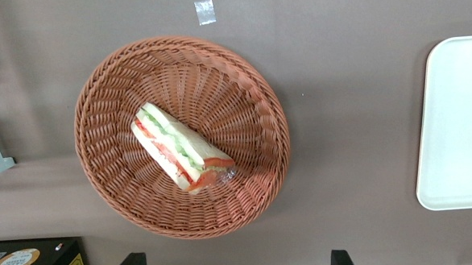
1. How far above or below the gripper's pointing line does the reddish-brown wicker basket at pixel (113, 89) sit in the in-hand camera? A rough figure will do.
up 8 cm
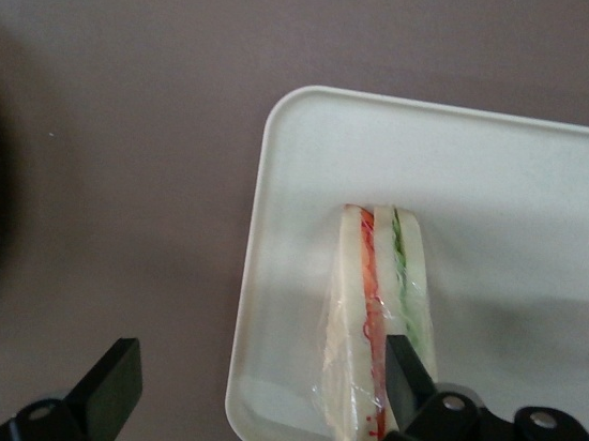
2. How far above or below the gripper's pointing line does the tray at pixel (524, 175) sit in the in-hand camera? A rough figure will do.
up 5 cm
